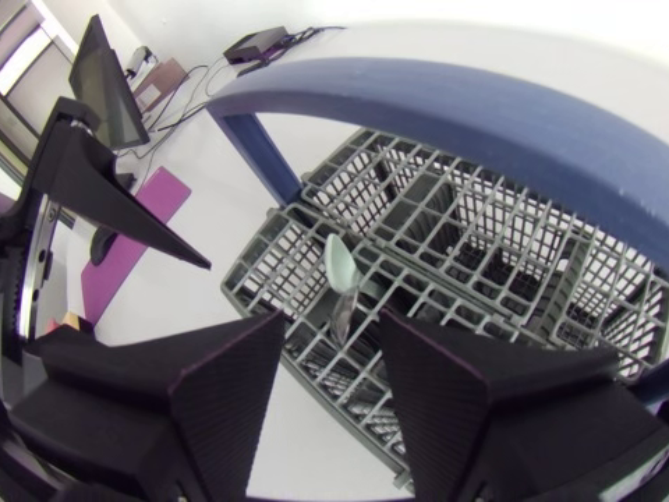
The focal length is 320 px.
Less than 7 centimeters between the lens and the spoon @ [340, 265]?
Nope
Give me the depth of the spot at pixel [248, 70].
75.5 centimeters
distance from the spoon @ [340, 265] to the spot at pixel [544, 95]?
10.6 centimeters
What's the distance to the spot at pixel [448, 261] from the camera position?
13.3 centimeters
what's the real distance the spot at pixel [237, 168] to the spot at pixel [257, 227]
15.8 centimeters
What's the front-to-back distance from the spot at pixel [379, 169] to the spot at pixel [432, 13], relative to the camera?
30.9 centimeters
